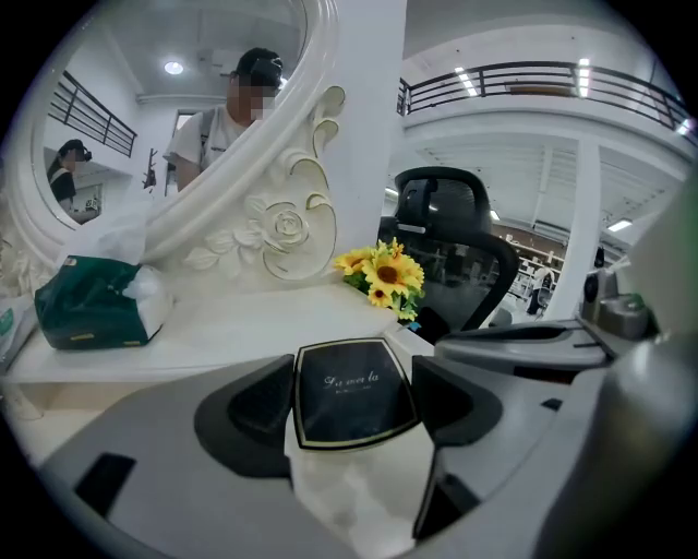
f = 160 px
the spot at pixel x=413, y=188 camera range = 38.0 cm.
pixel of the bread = No bread in view.
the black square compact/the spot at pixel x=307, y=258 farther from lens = The spot at pixel x=307, y=258.
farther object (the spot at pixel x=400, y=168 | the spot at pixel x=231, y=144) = The spot at pixel x=400, y=168.
